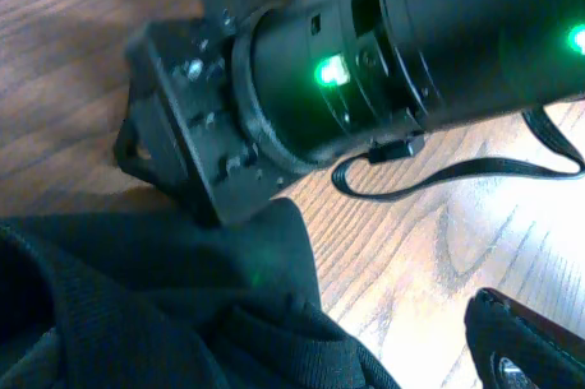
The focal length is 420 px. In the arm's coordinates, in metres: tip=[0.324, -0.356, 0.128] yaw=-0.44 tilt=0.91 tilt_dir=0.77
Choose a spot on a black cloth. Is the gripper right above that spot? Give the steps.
Black cloth: pixel (91, 302)
Where the gripper would land: (182, 319)
Offset right in the picture ≈ -0.042 m
Offset up in the picture ≈ 0.000 m
Picture right, in the arm's axes = (cos(yaw), sin(yaw)) = (cos(-0.44), sin(-0.44)) = (0.905, -0.426)
Picture up, in the arm's axes = (-sin(yaw), cos(yaw)) = (0.426, 0.905)
Move = offset right × picture right + offset up × picture up = -0.042 × (0.905, -0.426) + 0.000 × (0.426, 0.905) = (-0.038, 0.018) m
Target = tip + move = (0.324, -0.356) + (-0.038, 0.018) = (0.286, -0.338) m
Distance to move = √((-0.038)² + 0.018²) = 0.042 m
Lined up (within 0.02 m)? 0.042 ≥ 0.02, so no
